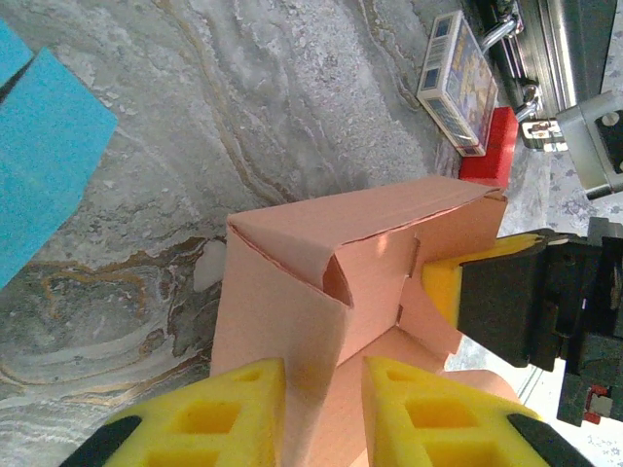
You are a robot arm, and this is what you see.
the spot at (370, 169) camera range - 8 in
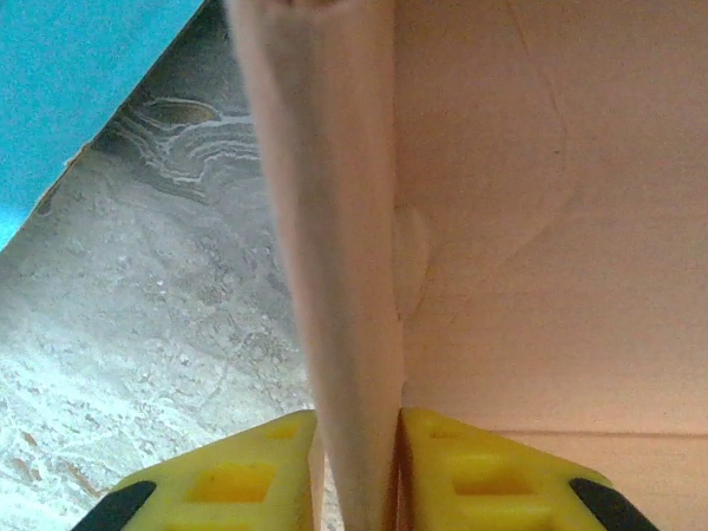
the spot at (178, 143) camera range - 4 in
